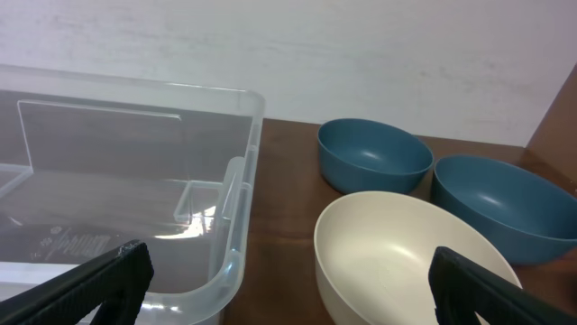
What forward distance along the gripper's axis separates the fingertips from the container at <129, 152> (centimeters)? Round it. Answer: 28
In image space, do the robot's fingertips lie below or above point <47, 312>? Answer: Above.
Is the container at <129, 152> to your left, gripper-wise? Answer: Yes.
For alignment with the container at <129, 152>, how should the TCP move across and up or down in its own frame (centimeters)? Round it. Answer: 21 left, 8 down
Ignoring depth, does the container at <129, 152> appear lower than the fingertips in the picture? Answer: No.
